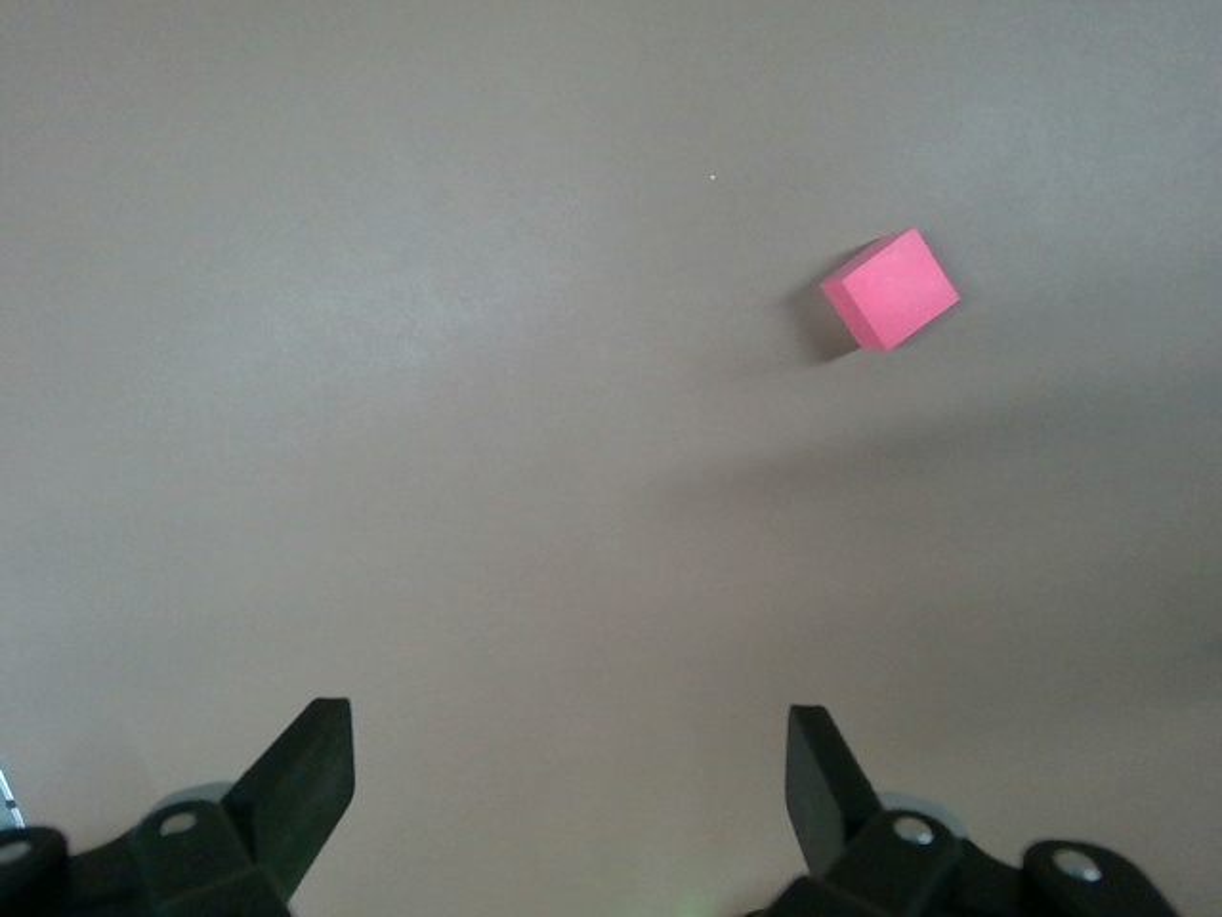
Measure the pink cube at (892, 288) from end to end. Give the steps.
Physical size ~ 7.1 cm
Edge pixels: (844, 321), (934, 261)
Size in pixels = sqrt((934 - 844)**2 + (321 - 261)**2) = 108 px
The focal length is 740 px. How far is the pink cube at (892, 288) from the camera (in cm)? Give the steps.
Distance = focal length * physical size / size in pixels = 740 * 7.1 / 108 = 48.6 cm
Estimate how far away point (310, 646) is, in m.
0.634
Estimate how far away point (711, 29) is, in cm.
52.5
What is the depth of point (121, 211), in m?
0.563
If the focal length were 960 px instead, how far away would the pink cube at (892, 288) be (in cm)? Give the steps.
Distance = focal length * physical size / size in pixels = 960 * 7.1 / 108 = 63.1 cm
